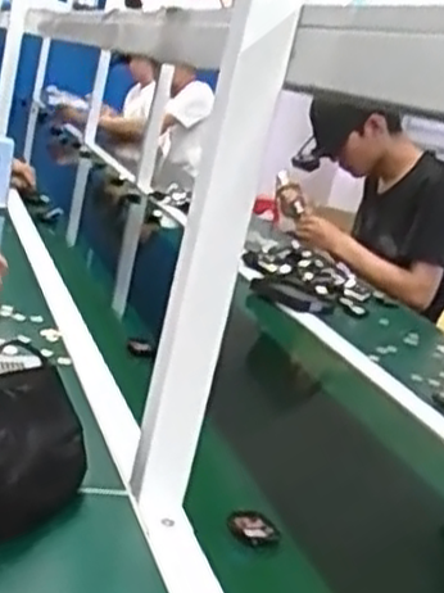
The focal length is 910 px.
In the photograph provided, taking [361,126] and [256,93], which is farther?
[361,126]

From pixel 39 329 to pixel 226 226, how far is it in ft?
1.73

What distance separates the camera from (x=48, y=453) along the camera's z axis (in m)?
0.72

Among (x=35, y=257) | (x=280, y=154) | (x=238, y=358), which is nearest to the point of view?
(x=35, y=257)

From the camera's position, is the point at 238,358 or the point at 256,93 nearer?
the point at 256,93

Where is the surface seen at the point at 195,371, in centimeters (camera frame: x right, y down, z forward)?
(-2.2, 6.1, 74.0)

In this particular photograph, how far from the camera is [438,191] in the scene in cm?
227.8

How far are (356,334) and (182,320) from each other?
968 millimetres

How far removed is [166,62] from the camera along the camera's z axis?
279.5 cm

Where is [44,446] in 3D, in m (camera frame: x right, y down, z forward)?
(-0.143, 0.121, 0.725)

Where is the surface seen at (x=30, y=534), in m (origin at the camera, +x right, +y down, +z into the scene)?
(-0.146, 0.181, 0.678)

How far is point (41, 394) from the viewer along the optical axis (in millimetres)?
762

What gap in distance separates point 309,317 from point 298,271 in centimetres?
30.8

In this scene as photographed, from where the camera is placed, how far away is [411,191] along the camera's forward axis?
2311 mm

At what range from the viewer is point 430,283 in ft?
7.35

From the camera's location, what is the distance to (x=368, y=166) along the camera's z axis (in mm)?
2314

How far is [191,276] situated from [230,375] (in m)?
1.95

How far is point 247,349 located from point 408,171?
2.107 ft

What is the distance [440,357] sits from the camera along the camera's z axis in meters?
1.56

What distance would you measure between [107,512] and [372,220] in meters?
1.77

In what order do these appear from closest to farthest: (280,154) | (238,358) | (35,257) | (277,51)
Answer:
(277,51)
(35,257)
(280,154)
(238,358)

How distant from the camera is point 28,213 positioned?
219.5 centimetres
